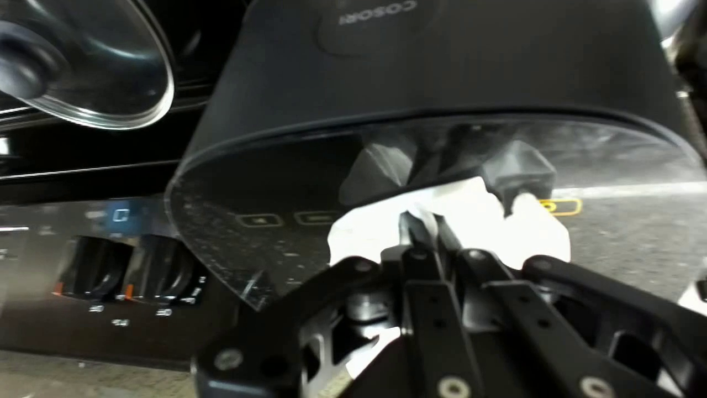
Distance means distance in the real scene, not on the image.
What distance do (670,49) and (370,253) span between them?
406 mm

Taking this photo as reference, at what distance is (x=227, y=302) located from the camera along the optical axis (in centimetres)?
31.8

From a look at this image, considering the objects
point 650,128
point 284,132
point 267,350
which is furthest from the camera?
point 284,132

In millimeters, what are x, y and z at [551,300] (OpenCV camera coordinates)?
(56, 29, 117)

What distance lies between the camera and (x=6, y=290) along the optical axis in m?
0.385

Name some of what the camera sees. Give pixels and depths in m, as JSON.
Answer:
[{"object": "crumpled white cloth", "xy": [469, 209], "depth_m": 0.155}]

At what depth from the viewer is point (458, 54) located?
5.93 inches

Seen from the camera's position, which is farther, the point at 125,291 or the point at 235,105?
the point at 125,291

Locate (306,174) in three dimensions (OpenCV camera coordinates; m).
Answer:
(-0.020, -0.011, 0.166)

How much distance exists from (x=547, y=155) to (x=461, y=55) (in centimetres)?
4.8

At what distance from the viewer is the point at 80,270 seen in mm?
329

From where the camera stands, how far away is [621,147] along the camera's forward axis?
0.129 m

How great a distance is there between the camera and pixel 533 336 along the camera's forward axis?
86 millimetres

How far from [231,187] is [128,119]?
0.250 meters

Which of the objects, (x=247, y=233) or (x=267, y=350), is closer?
(x=267, y=350)

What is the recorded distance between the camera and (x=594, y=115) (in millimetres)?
128

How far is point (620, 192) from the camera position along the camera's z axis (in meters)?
0.145

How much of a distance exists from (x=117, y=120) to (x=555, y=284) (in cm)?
38.8
